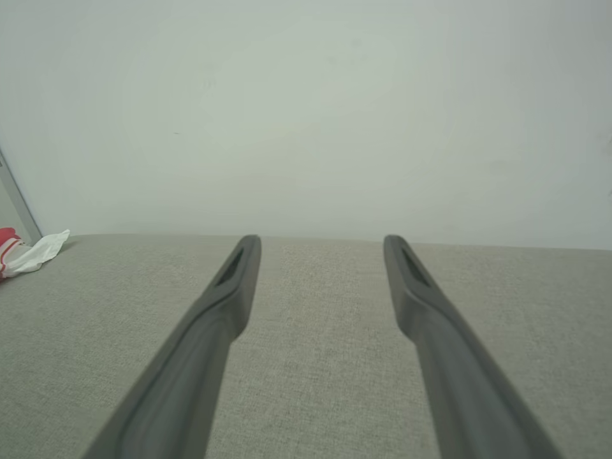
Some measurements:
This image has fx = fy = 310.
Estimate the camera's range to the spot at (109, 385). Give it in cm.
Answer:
26.6 cm
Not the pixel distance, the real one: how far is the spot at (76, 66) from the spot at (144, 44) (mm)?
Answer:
200 mm
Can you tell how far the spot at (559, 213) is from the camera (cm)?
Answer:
54.0 cm
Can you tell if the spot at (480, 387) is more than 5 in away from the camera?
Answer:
no
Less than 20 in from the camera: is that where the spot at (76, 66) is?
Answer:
no
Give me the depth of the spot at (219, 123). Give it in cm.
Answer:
65.7 cm
